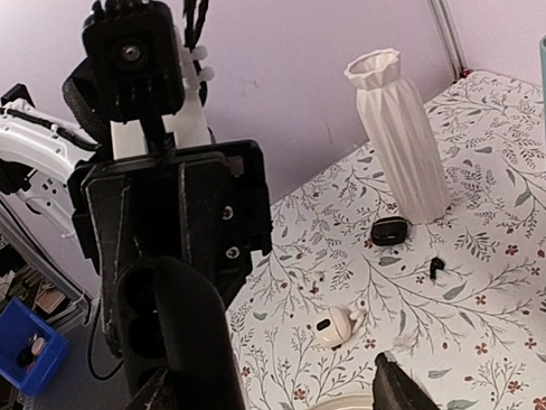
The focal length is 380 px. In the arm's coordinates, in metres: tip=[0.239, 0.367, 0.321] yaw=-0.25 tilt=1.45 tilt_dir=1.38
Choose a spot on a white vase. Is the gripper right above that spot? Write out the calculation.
White vase: at (391, 109)
Going straight down, the gripper lands: below the picture
Error right in the picture ≈ 0.095 m
Error up in the picture ≈ 0.347 m
Picture right, in the arm's axes = (cos(yaw), sin(yaw)) = (cos(-0.25), sin(-0.25)) = (0.969, -0.247)
Picture up, in the arm's axes = (-sin(yaw), cos(yaw)) = (0.247, 0.969)
Move = error right × picture right + error up × picture up = 0.095 × (0.969, -0.247) + 0.347 × (0.247, 0.969) = (0.178, 0.313) m
Target = tip + move = (0.239, 0.367) + (0.178, 0.313) = (0.417, 0.680) m
Length of the move = √(0.178² + 0.313²) = 0.360 m
Lined up (within 0.02 m)? 0.360 ≥ 0.02, so no
